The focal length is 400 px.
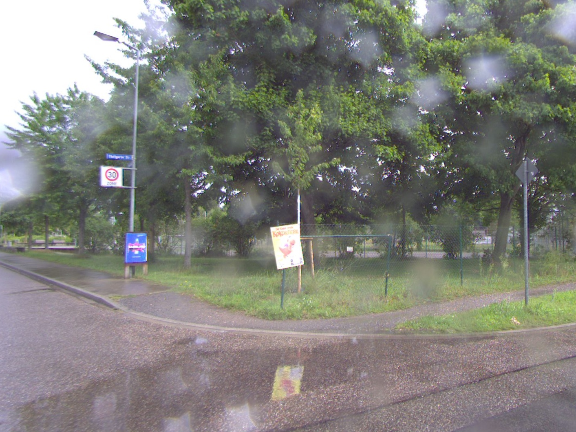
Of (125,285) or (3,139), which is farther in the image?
(3,139)

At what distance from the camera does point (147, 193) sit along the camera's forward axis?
17798mm

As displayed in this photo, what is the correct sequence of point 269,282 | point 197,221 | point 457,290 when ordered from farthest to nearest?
point 197,221 → point 269,282 → point 457,290

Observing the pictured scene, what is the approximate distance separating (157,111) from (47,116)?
671 inches

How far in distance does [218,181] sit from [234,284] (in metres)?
7.96

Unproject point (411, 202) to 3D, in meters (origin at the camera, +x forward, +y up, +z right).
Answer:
(23.90, 0.80, 7.58)

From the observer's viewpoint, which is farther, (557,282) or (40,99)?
(40,99)

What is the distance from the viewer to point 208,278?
1183cm

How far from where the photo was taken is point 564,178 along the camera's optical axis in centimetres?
1309

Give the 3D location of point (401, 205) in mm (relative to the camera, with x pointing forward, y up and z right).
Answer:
(27517, 732, 7957)

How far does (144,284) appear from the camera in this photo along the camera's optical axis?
514 inches

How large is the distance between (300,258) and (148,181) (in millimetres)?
13948

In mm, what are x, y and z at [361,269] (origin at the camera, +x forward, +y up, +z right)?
(16993, -2189, 3177)

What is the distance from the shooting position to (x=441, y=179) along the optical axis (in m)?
26.4

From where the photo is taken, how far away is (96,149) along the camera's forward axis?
68.1 feet

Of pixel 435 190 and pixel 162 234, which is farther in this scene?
pixel 162 234

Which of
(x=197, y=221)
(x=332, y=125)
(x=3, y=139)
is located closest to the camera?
(x=332, y=125)

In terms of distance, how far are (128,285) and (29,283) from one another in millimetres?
2700

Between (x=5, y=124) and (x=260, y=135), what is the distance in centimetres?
1908

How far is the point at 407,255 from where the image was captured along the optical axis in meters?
27.3

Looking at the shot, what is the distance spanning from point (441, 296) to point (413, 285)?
0.84 meters

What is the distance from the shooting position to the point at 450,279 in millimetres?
11261

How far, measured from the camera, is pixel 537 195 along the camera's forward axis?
2646 centimetres
